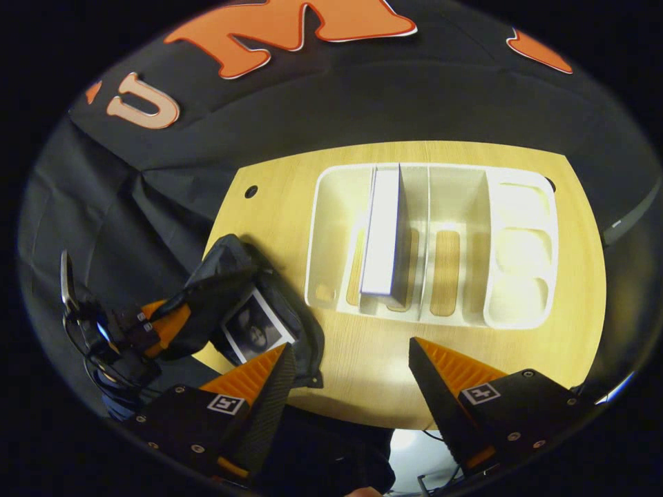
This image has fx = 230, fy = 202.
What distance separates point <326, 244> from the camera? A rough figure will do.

377 mm

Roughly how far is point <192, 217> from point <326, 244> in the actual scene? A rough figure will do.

911 mm

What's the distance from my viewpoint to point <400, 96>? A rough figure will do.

321 mm

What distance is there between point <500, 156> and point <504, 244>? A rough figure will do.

372 mm

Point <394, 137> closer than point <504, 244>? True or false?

false

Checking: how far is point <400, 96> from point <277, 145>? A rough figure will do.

379 mm

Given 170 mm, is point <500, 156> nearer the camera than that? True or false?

false

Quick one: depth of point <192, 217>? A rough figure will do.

949 mm

